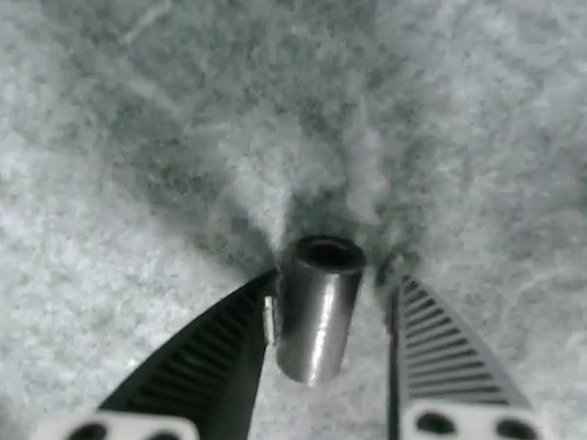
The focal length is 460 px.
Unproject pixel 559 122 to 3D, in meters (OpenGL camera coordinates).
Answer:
(0.058, 0.021, -0.100)

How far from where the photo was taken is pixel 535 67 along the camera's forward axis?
0.312ft

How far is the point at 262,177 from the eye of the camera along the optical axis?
10.9 centimetres

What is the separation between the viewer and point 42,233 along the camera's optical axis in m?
0.12

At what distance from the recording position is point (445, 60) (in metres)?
0.10

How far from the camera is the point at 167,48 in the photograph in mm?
97

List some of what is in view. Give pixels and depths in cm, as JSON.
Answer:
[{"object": "dark metal sleeve", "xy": [316, 310], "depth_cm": 10.9}]

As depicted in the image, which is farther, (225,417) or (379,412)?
(379,412)

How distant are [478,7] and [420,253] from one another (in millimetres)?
57

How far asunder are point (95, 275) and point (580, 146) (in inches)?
4.83

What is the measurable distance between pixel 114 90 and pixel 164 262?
0.04m

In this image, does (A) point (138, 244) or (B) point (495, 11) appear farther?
(A) point (138, 244)

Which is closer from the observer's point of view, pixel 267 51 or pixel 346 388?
pixel 267 51

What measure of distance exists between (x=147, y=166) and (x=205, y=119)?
0.02 meters

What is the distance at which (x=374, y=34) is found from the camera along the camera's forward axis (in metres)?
0.09

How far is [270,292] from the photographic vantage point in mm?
117

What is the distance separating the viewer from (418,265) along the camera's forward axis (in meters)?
0.12

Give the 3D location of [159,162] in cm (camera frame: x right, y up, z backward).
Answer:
(-3.2, 1.4, -10.8)
